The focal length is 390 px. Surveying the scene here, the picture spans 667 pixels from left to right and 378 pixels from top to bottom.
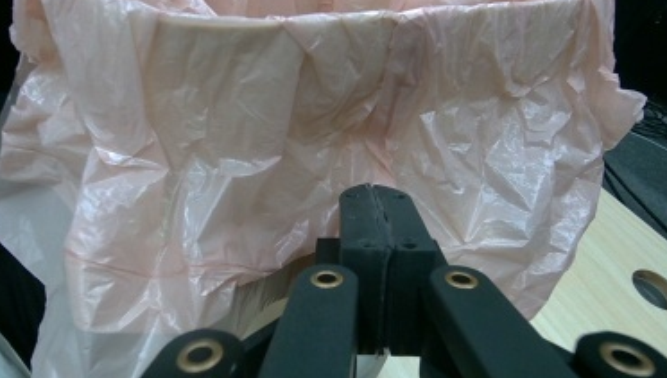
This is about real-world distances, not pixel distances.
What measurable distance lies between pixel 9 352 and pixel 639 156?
7.080 feet

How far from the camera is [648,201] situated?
59.17 inches

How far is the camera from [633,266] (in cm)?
43.6

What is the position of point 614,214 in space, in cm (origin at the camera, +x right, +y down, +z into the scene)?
(36.0, 3.2, 49.2)

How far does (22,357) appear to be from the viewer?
0.36m

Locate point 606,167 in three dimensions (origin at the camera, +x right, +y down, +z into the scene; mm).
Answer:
(1165, -91, 1633)

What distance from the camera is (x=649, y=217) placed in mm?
1438

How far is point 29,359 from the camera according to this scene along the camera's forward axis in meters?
0.36

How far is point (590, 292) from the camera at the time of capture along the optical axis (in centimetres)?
40.3

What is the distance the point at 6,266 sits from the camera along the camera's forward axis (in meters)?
0.43

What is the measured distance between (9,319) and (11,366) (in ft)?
0.22

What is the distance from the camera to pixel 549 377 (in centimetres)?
4.7

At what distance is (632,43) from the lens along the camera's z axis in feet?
4.68

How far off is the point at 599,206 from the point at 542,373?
0.55 m

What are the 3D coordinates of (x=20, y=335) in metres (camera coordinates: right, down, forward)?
(-0.299, 0.141, 0.373)
